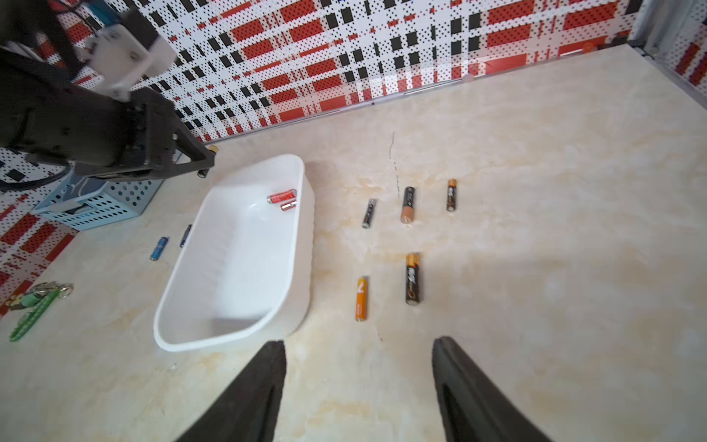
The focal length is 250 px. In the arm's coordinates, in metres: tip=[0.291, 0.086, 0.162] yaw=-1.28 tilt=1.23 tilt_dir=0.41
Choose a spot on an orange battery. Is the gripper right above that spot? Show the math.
Orange battery: at (362, 293)
Spot straight below the gripper: (413, 414)
Offset right in the picture ≈ -0.039 m
Offset up in the picture ≈ 0.099 m
Picture right, in the arm's axes = (cos(yaw), sin(yaw)) = (cos(-1.28), sin(-1.28)) = (0.287, -0.958)
Picture up, in the arm's axes = (-sin(yaw), cos(yaw)) = (0.958, 0.287)
Move = offset right × picture right + offset up × picture up = -0.039 × (0.287, -0.958) + 0.099 × (0.958, 0.287) = (0.084, 0.066) m
New position = tip + move = (0.291, 0.086) + (0.084, 0.066) = (0.375, 0.152) m
Distance to move = √(0.084² + 0.066²) = 0.107 m
Lined up (within 0.02 m)? 0.107 ≥ 0.02, so no
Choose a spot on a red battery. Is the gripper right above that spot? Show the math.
Red battery: at (288, 195)
Spot straight below the gripper: (413, 414)
Offset right in the picture ≈ -0.157 m
Offset up in the picture ≈ 0.266 m
Picture right, in the arm's axes = (cos(yaw), sin(yaw)) = (cos(-1.28), sin(-1.28)) = (0.287, -0.958)
Picture up, in the arm's axes = (-sin(yaw), cos(yaw)) = (0.958, 0.287)
Move = offset right × picture right + offset up × picture up = -0.157 × (0.287, -0.958) + 0.266 × (0.958, 0.287) = (0.210, 0.227) m
New position = tip + move = (0.291, 0.086) + (0.210, 0.227) = (0.501, 0.313) m
Distance to move = √(0.210² + 0.227²) = 0.309 m
Lined up (within 0.02 m)? 0.309 ≥ 0.02, so no
